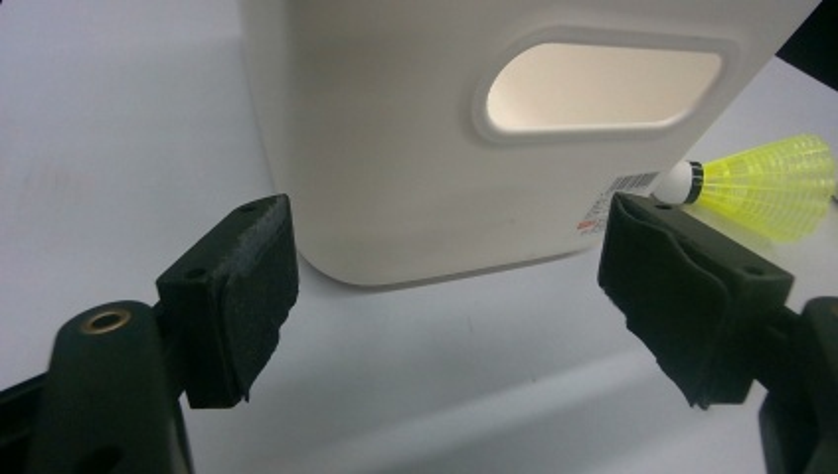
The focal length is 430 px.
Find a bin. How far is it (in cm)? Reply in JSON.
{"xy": [445, 127], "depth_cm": 11.2}
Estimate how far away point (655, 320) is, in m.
0.085
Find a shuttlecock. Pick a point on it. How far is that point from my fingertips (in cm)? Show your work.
Where the fingertips would meet: pixel (438, 218), depth: about 10.8 cm
Shuttlecock: pixel (761, 182), depth: about 24.2 cm
Ahead = object depth - fingertip depth = 24.2 - 10.8 = 13.4 cm
Right of the fingertips: about 19.1 cm
Down from the fingertips: about -2.7 cm
Total distance = sqrt(ahead^2 + right^2 + down^2) = sqrt(13.4^2 + 19.1^2 + (-2.7)^2) = 23.5 cm
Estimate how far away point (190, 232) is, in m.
0.178
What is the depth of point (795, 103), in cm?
48.5
